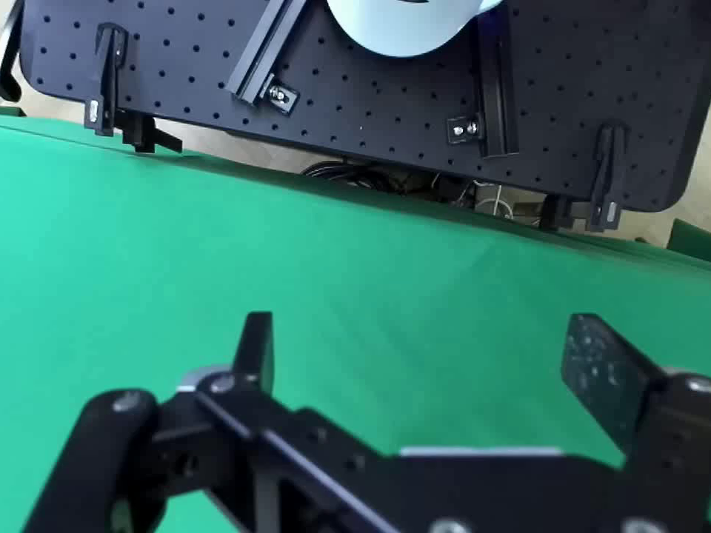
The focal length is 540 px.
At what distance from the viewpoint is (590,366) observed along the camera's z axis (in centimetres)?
15.0

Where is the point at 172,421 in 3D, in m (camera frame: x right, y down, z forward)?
(-0.038, 0.032, 0.109)

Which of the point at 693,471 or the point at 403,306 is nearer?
the point at 693,471

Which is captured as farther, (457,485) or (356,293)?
(356,293)

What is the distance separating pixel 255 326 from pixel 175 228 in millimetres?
448

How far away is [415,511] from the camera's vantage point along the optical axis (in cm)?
7.3

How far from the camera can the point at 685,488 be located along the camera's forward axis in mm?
82

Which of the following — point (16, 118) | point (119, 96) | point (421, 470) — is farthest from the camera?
point (16, 118)

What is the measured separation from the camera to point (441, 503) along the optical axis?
75mm

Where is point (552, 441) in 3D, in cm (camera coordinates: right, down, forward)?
(21.3, 19.0, 60.4)

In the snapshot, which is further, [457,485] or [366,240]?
[366,240]

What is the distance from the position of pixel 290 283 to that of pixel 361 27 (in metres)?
0.26

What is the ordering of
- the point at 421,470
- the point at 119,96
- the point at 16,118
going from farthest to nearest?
the point at 16,118 > the point at 119,96 > the point at 421,470

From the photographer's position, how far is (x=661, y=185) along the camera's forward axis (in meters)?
0.57

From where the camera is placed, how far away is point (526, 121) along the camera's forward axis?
556mm

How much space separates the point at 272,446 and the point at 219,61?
51.6cm

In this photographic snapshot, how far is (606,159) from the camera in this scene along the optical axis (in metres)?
0.56

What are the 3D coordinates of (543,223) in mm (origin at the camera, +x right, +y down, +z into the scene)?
(223, -52, 666)

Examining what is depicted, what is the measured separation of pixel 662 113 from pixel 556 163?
112 mm

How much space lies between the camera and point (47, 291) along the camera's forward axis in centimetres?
56.4

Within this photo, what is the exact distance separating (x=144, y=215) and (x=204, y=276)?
0.291 ft

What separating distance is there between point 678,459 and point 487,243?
0.49 m

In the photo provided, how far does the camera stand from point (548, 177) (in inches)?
22.28
